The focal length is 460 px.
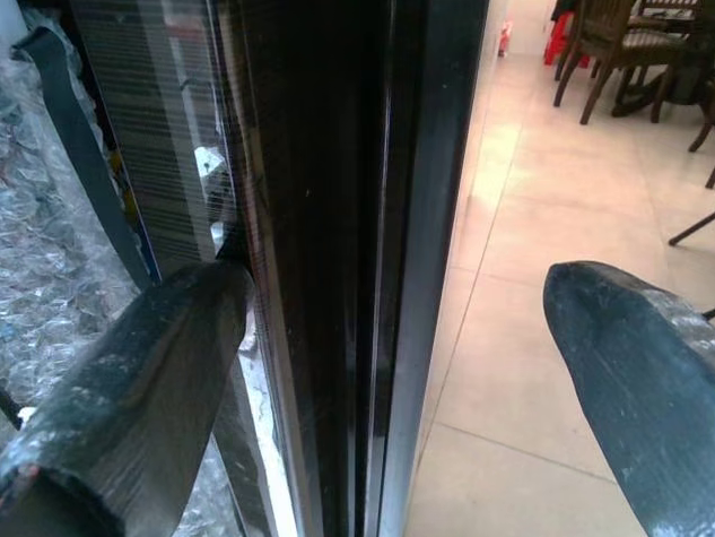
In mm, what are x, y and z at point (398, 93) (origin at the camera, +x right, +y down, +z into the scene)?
(9, -38, 98)

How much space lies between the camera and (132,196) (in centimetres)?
10.4

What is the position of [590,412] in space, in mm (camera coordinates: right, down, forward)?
(42, 26, 83)

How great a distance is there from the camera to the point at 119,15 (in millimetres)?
79

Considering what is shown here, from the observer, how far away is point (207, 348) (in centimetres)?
7.5

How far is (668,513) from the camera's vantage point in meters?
0.065

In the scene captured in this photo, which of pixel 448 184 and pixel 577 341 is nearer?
pixel 577 341

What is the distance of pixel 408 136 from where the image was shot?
10.4 centimetres

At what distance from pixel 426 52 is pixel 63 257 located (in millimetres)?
95

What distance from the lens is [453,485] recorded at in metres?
0.853

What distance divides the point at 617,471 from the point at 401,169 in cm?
7.5

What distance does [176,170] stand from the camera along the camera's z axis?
9.3 centimetres

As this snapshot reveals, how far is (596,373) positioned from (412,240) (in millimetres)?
59

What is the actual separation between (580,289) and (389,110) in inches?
2.16

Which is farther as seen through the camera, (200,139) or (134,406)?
(200,139)

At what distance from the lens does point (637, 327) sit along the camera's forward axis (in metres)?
0.068

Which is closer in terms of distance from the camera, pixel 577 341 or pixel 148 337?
pixel 148 337
